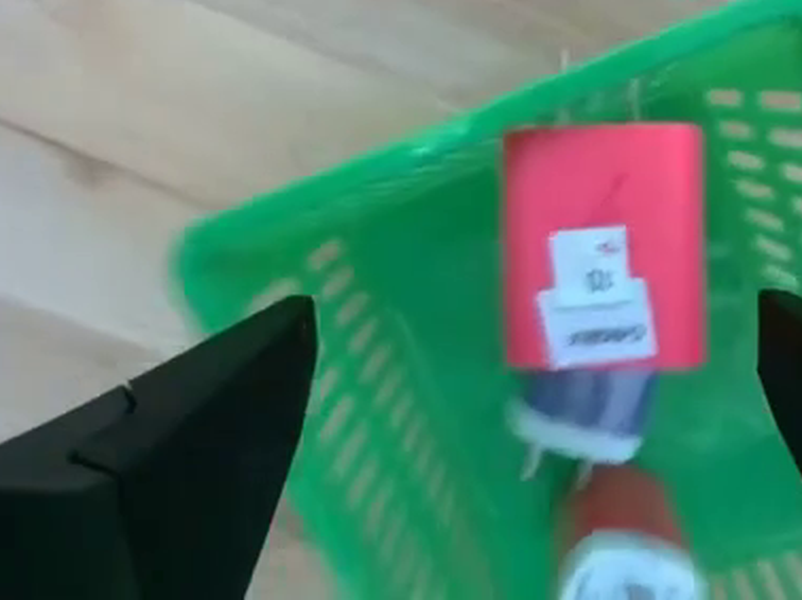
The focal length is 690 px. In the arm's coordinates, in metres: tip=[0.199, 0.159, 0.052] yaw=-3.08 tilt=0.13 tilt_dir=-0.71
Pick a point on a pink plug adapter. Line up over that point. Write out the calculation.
Pink plug adapter: pixel (605, 259)
Where the gripper would land: (552, 331)
Gap right in the image ~ 0.009 m
Gap up in the image ~ 0.011 m
Image right, in the arm's axes = (cos(yaw), sin(yaw)) = (cos(-3.08), sin(-3.08)) = (-0.998, -0.062)
Image up, in the arm's axes = (-sin(yaw), cos(yaw)) = (0.062, -0.998)
Move = gap right * image right + gap up * image up = 0.009 * (-0.998, -0.062) + 0.011 * (0.062, -0.998) = (-0.008, -0.012) m
Goal = tip + move = (0.199, 0.159) + (-0.008, -0.012) = (0.191, 0.147) m
Length of the move = sqrt((-0.008)**2 + (-0.012)**2) = 0.014 m
Lined up already (within 0.02 m)? 0.014 < 0.02, so yes
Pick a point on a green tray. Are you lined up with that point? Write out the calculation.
Green tray: pixel (374, 238)
Where the gripper would land: (552, 331)
Gap right in the image ~ -0.043 m
Gap up in the image ~ -0.004 m
Image right, in the arm's axes = (cos(yaw), sin(yaw)) = (cos(-3.08), sin(-3.08)) = (-0.998, -0.062)
Image up, in the arm's axes = (-sin(yaw), cos(yaw)) = (0.062, -0.998)
Move = gap right * image right + gap up * image up = -0.043 * (-0.998, -0.062) + (-0.004) * (0.062, -0.998) = (0.043, 0.007) m
Goal = tip + move = (0.199, 0.159) + (0.043, 0.007) = (0.242, 0.166) m
Length of the move = sqrt(0.043**2 + 0.007**2) = 0.044 m
Lined up (within 0.02 m)? 0.044 >= 0.02, so no
